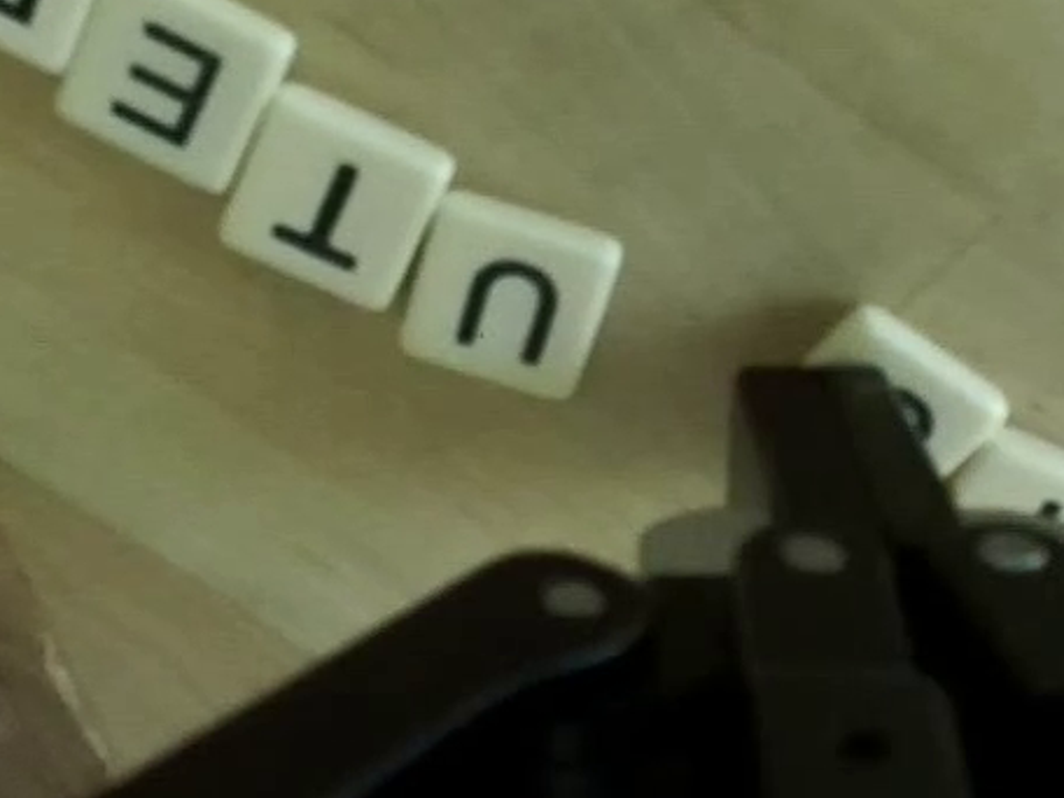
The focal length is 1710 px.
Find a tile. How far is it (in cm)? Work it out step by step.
Pixel: (516, 269)
Endpoints: (417, 266), (600, 323)
Size in the image = √((600 − 417)² + (323 − 266)²) = 192 px
True size ≈ 1.9 cm
Distance from the camera = focal length × true size ÷ size in the image = 1710 × 1.9 ÷ 192 = 16.9 cm
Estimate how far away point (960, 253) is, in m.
0.17
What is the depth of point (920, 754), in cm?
9.6
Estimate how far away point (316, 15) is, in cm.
16.2
